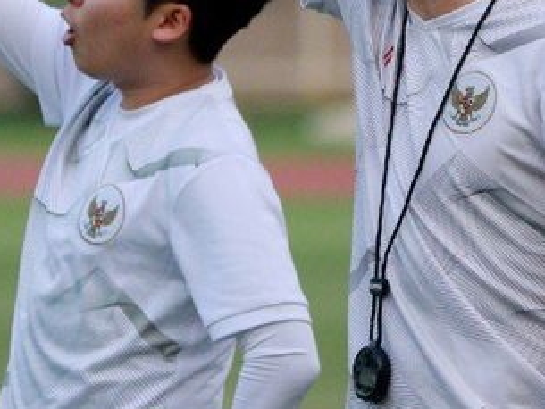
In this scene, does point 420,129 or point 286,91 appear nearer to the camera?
point 420,129

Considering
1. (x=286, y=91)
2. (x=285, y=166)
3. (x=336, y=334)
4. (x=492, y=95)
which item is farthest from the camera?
(x=286, y=91)

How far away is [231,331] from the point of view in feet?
30.2

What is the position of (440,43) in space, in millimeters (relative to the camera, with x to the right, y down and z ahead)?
(274, -263, 8949)

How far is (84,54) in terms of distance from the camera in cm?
983

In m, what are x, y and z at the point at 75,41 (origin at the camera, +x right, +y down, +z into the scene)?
(-0.35, -0.29, 9.88)

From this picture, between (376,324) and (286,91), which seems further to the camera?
(286,91)

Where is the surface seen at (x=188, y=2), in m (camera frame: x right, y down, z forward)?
(-0.15, -0.36, 9.87)

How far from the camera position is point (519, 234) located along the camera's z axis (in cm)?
875

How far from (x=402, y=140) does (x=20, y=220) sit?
36.4 m

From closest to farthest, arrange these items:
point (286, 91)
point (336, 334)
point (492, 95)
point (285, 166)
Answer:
point (492, 95), point (336, 334), point (285, 166), point (286, 91)

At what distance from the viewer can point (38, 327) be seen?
9695 mm

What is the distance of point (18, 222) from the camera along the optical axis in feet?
148

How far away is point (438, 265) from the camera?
880 centimetres

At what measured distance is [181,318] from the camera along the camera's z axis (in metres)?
9.58

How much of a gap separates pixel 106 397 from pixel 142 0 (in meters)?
0.77

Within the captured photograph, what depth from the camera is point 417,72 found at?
8.97m

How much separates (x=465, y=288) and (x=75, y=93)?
6.15ft

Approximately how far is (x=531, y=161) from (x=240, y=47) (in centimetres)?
6873

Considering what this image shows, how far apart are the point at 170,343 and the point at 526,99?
3.86 feet

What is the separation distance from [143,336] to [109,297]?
9 centimetres

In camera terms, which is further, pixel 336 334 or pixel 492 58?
pixel 336 334

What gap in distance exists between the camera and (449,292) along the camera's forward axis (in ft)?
28.8
